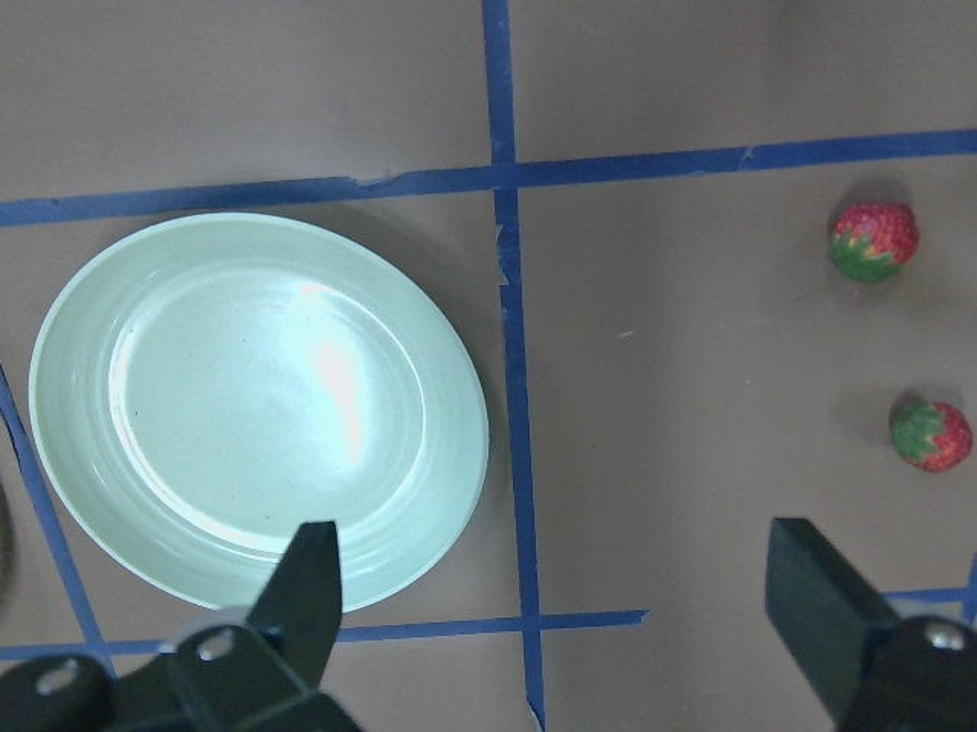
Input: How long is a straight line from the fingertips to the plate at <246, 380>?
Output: about 8.1 inches
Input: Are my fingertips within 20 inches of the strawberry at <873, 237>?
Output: yes
